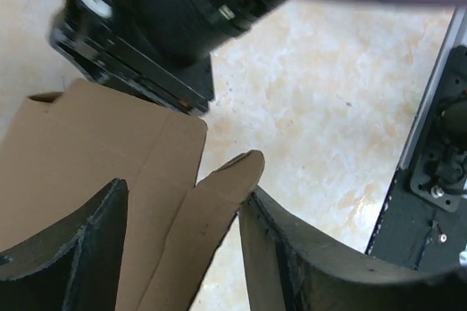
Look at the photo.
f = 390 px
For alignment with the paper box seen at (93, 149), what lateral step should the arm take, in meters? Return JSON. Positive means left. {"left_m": 0.047}
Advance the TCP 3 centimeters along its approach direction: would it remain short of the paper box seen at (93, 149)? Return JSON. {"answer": true}
